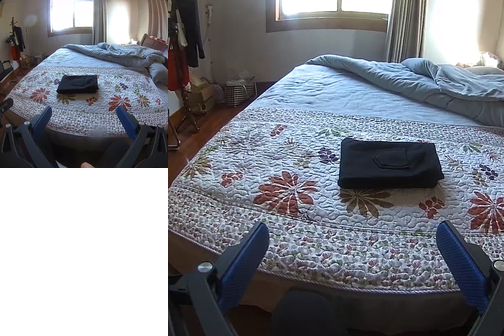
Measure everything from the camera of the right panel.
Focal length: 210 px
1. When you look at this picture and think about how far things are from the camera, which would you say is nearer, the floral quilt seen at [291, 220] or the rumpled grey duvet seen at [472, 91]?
floral quilt
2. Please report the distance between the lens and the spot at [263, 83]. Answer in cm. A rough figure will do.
235
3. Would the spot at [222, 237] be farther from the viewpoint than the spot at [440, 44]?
No.
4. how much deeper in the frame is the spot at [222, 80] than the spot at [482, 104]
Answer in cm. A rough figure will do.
147
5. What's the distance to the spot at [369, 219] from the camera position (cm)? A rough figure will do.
51
